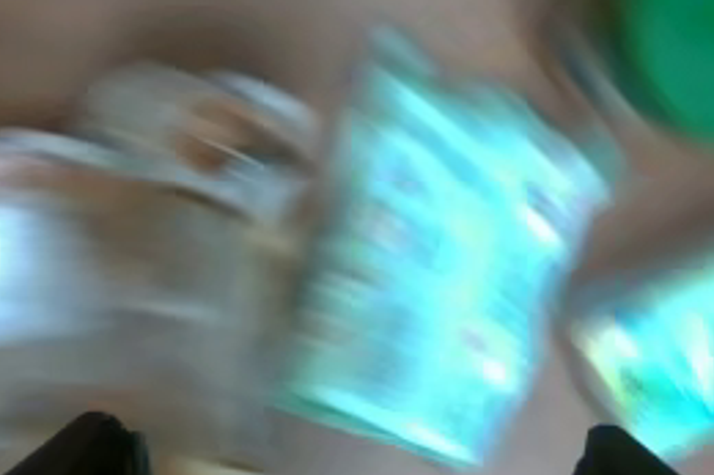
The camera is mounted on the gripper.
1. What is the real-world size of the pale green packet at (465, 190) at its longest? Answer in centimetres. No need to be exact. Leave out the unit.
11
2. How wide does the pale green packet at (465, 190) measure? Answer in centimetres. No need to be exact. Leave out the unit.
7
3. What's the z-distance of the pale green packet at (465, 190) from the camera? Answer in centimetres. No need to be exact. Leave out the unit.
27
